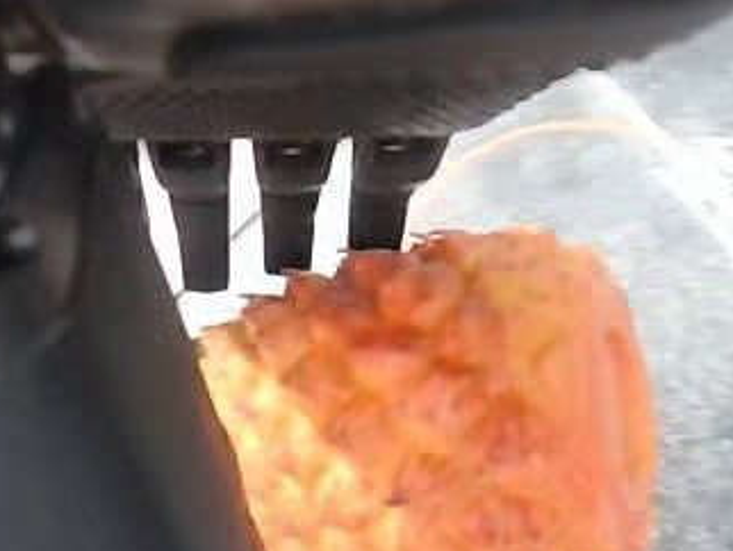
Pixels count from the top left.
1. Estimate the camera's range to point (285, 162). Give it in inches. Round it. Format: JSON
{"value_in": 5}
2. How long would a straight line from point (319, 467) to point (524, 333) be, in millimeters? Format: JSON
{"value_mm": 46}
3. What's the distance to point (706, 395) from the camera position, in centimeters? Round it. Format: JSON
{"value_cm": 18}
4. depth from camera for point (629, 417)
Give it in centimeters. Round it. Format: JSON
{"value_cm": 14}
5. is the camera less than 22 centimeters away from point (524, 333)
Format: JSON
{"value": true}
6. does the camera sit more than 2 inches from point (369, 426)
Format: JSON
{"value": true}
